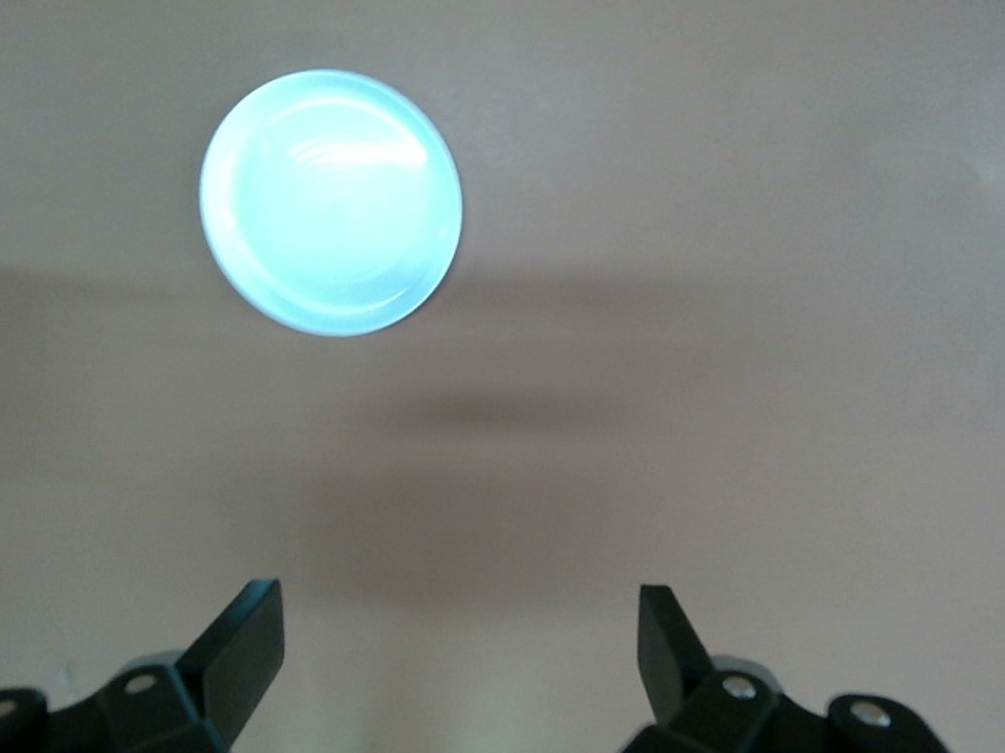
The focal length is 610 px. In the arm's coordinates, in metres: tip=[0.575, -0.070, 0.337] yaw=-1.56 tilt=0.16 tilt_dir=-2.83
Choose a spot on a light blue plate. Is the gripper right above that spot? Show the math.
Light blue plate: pixel (330, 187)
Where the gripper would land: (468, 342)
Gap right in the picture ≈ -0.100 m
Gap up in the picture ≈ 0.122 m
Picture right, in the arm's axes = (cos(yaw), sin(yaw)) = (cos(-1.56), sin(-1.56)) = (0.011, -1.000)
Picture up, in the arm's axes = (-sin(yaw), cos(yaw)) = (1.000, 0.011)
Move = gap right · picture right + gap up · picture up = -0.100 · (0.011, -1.000) + 0.122 · (1.000, 0.011) = (0.121, 0.101) m
New position = tip + move = (0.575, -0.070) + (0.121, 0.101) = (0.696, 0.031) m
Distance to move = √(0.121² + 0.101²) = 0.158 m
Lined up (within 0.02 m)? 0.158 ≥ 0.02, so no
